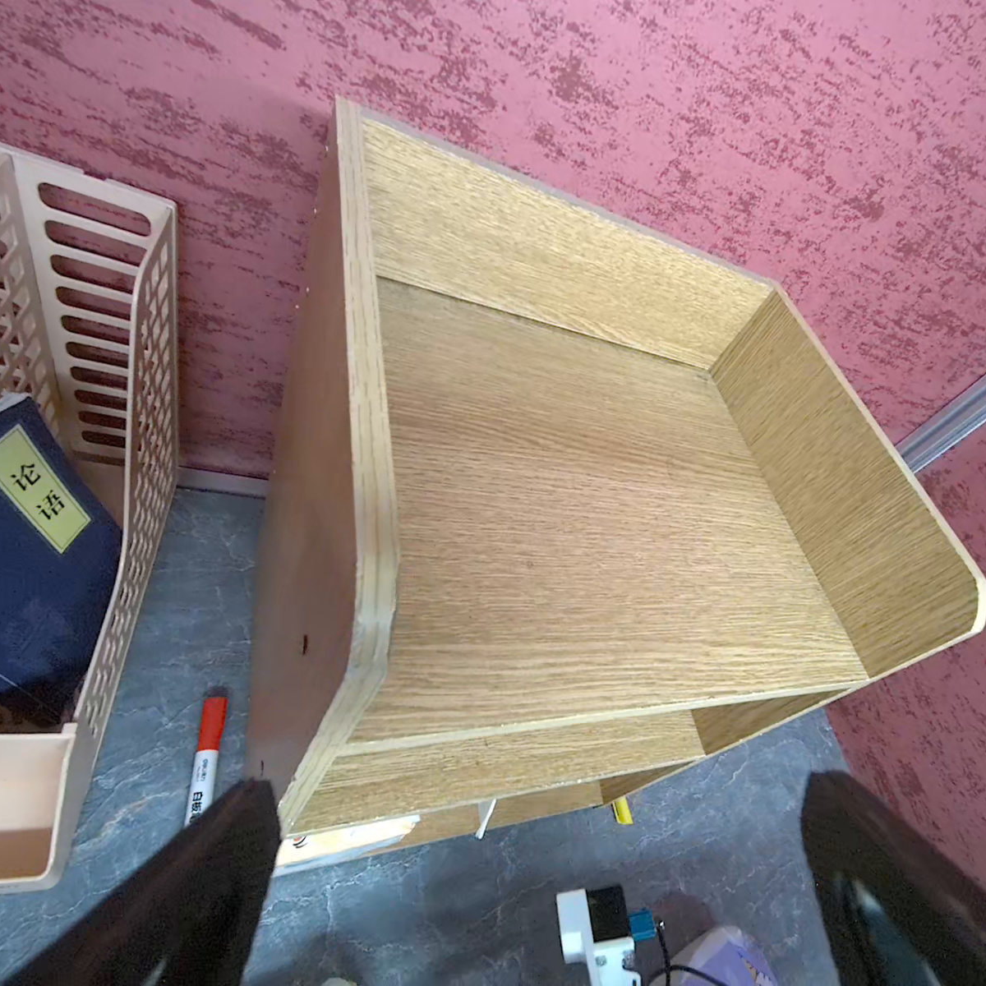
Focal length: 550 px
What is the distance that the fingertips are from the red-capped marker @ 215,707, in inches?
The fingertips are 17.5 in from the red-capped marker @ 215,707.
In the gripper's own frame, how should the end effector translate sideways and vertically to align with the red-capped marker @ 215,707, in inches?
To line the gripper up with the red-capped marker @ 215,707 in its own frame, it should move 10.1 in left and 10.0 in down.
